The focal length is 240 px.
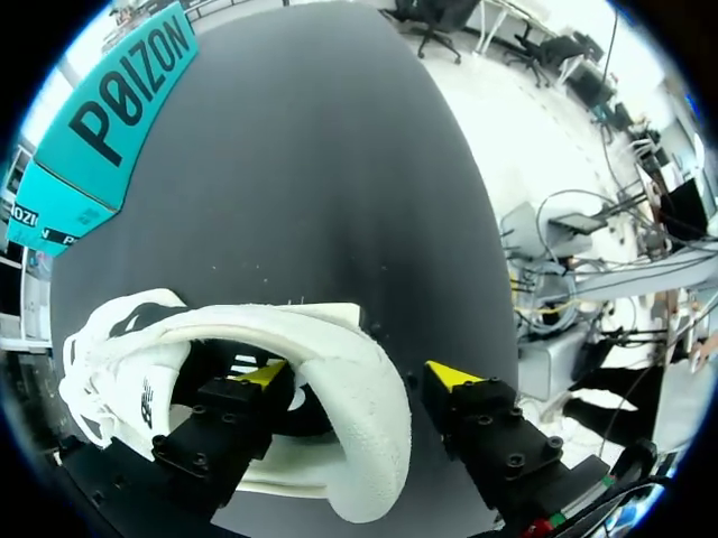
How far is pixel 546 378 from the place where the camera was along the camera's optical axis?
23.79 inches

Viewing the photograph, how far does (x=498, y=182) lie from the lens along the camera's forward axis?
1037mm

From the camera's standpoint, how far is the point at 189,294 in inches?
5.98

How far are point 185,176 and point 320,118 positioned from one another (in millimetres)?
143

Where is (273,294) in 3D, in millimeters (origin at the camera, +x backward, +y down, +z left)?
(-157, 13, 61)

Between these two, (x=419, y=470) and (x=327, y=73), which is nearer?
(x=419, y=470)

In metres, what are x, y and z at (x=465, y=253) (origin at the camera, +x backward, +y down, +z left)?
(-0.172, -0.017, -0.082)

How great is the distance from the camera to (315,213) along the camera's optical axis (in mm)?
169

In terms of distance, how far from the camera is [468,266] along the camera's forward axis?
0.560 feet

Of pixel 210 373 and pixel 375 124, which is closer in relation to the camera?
pixel 210 373

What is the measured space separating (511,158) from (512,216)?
2.103 ft

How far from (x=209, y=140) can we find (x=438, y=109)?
0.798 ft

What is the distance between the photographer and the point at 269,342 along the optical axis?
0.245ft

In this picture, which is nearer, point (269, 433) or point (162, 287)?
point (269, 433)

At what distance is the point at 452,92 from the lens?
45.96 inches

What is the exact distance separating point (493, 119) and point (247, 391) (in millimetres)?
1802

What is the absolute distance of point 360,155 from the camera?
0.180 m
